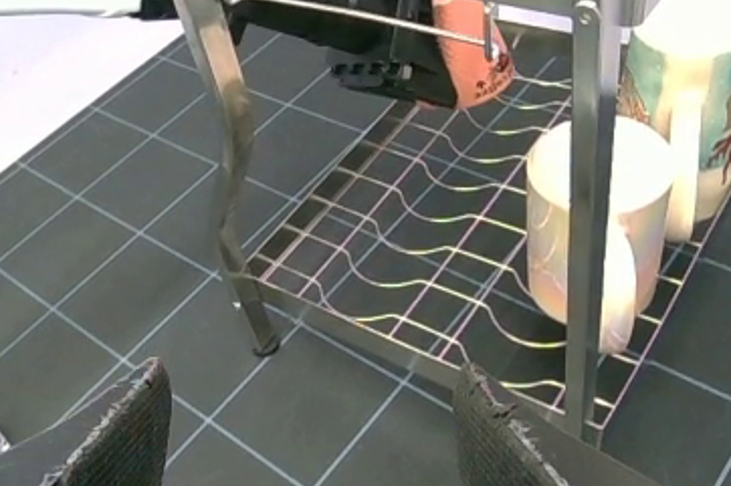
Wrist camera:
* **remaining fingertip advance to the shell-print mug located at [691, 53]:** 331 millimetres
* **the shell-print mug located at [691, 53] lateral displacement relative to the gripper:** Right by 224 millimetres
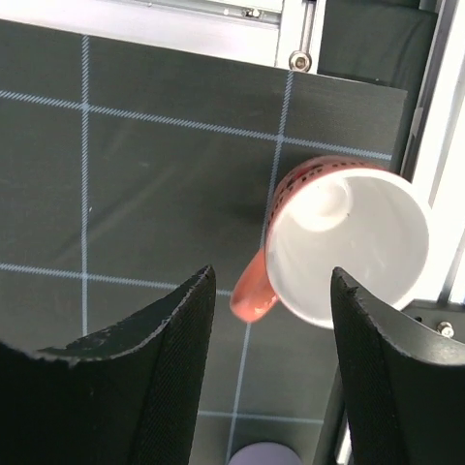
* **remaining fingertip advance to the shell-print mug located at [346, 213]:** 76 millimetres
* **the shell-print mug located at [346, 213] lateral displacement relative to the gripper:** Right by 43 millimetres
